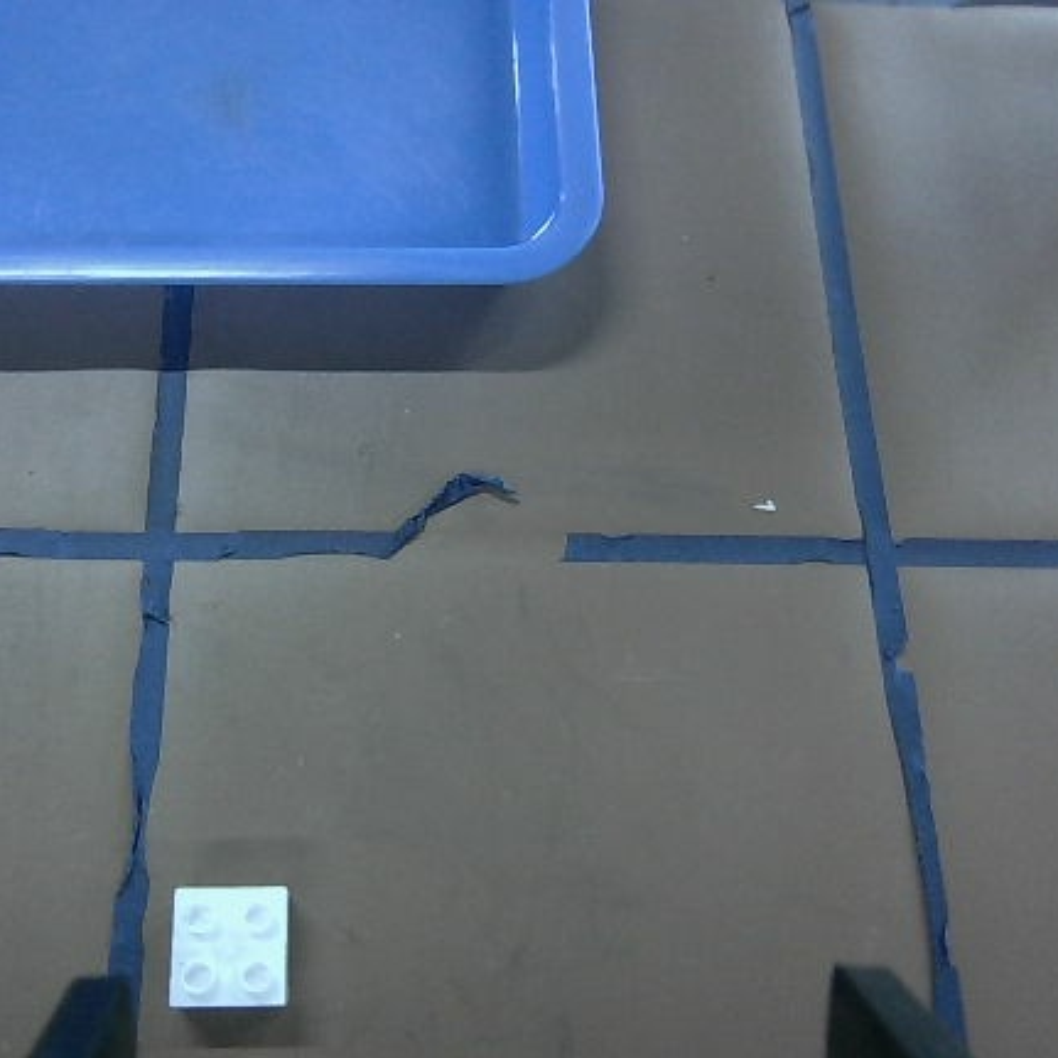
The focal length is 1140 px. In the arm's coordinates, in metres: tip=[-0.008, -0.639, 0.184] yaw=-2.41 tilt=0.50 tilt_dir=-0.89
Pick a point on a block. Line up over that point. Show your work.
Block: at (229, 931)
Where the gripper would land: (421, 1026)
Error right in the picture ≈ -0.054 m
Error up in the picture ≈ 0.025 m
Picture right, in the arm's axes = (cos(yaw), sin(yaw)) = (cos(-2.41), sin(-2.41)) = (-0.744, -0.668)
Picture up, in the arm's axes = (-sin(yaw), cos(yaw)) = (0.668, -0.744)
Move = error right × picture right + error up × picture up = -0.054 × (-0.744, -0.668) + 0.025 × (0.668, -0.744) = (0.057, 0.017) m
Goal = tip + move = (-0.008, -0.639) + (0.057, 0.017) = (0.049, -0.622) m
Distance to move = √(0.057² + 0.017²) = 0.059 m
Lined up already (within 0.02 m)? 0.059 ≥ 0.02, so no
